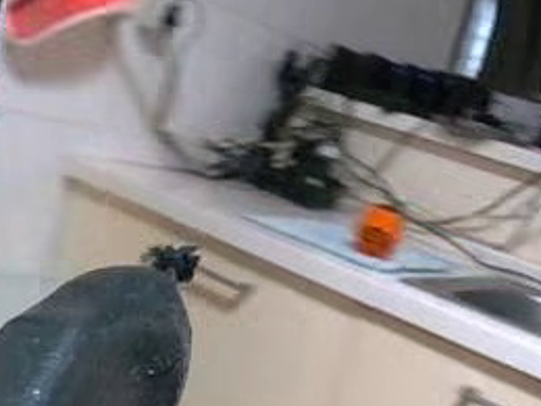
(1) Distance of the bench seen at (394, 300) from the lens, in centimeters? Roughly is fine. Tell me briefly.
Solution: Roughly 101cm.
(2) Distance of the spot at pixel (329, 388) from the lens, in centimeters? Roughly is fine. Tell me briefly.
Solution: Roughly 106cm.
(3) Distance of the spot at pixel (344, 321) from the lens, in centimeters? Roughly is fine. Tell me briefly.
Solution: Roughly 106cm.
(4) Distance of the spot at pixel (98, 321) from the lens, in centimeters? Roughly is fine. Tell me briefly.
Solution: Roughly 8cm.
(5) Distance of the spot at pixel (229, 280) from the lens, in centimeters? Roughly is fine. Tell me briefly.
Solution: Roughly 114cm.
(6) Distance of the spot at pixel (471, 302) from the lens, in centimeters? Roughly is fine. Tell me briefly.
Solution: Roughly 106cm.
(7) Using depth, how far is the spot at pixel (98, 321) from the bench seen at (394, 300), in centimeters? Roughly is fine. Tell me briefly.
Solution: approx 95cm
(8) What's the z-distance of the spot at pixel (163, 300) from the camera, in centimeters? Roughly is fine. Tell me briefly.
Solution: Roughly 10cm.
